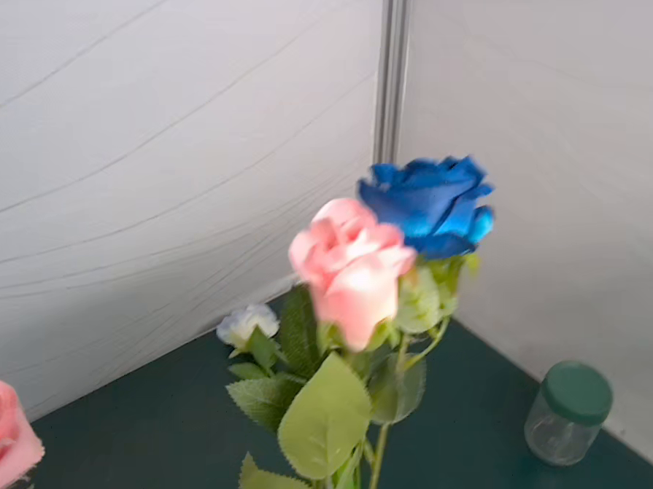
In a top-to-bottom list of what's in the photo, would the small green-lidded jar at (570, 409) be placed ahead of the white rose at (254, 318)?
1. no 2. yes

1

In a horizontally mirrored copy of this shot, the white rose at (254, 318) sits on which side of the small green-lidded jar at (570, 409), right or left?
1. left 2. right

2

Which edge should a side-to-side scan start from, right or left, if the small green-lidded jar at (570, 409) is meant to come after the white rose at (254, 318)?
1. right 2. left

2

